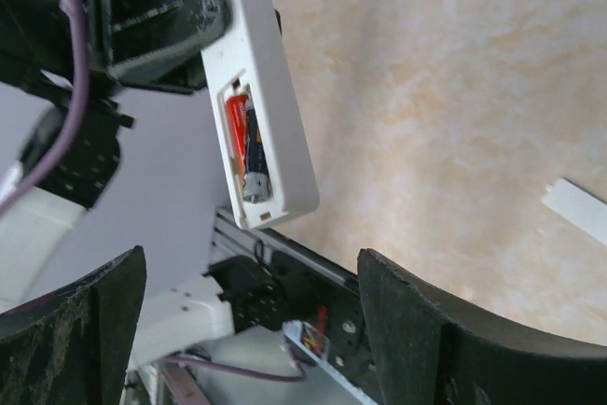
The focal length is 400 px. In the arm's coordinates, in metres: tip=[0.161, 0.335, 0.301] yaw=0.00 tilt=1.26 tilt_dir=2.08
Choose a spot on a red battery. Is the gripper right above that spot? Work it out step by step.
Red battery: pixel (237, 129)
Going straight down, the gripper lands at: (569, 252)
Offset right in the image: about -0.015 m
Offset up in the image: about 0.052 m
Image right, in the arm's axes = (cos(yaw), sin(yaw)) = (cos(0.00), sin(0.00)) = (1.000, 0.000)
Image up, in the arm's axes = (-sin(yaw), cos(yaw)) = (0.000, 1.000)
Move = offset right * image right + offset up * image up = -0.015 * (1.000, 0.000) + 0.052 * (0.000, 1.000) = (-0.015, 0.052) m
New position = tip + move = (0.161, 0.335) + (-0.015, 0.052) = (0.146, 0.387) m
Length of the move = sqrt((-0.015)^2 + 0.052^2) = 0.054 m
Lined up (within 0.02 m)? 0.054 >= 0.02, so no
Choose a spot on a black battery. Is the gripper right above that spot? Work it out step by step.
Black battery: pixel (255, 161)
Going straight down, the gripper lands at: (569, 252)
Offset right in the image: about -0.002 m
Offset up in the image: about 0.036 m
Image right, in the arm's axes = (cos(yaw), sin(yaw)) = (cos(0.00), sin(0.00)) = (1.000, 0.000)
Image up, in the arm's axes = (-sin(yaw), cos(yaw)) = (0.000, 1.000)
Move = offset right * image right + offset up * image up = -0.002 * (1.000, 0.000) + 0.036 * (0.000, 1.000) = (-0.002, 0.036) m
New position = tip + move = (0.161, 0.335) + (-0.002, 0.036) = (0.159, 0.371) m
Length of the move = sqrt((-0.002)^2 + 0.036^2) = 0.036 m
Lined up (within 0.02 m)? 0.036 >= 0.02, so no
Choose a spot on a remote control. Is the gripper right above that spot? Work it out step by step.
Remote control: pixel (268, 87)
Going straight down, the gripper lands at: (569, 252)
Offset right in the image: about 0.002 m
Offset up in the image: about 0.065 m
Image right, in the arm's axes = (cos(yaw), sin(yaw)) = (cos(0.00), sin(0.00)) = (1.000, 0.000)
Image up, in the arm's axes = (-sin(yaw), cos(yaw)) = (0.000, 1.000)
Move = offset right * image right + offset up * image up = 0.002 * (1.000, 0.000) + 0.065 * (0.000, 1.000) = (0.002, 0.065) m
New position = tip + move = (0.161, 0.335) + (0.002, 0.065) = (0.163, 0.400) m
Length of the move = sqrt(0.002^2 + 0.065^2) = 0.065 m
Lined up (within 0.02 m)? 0.065 >= 0.02, so no
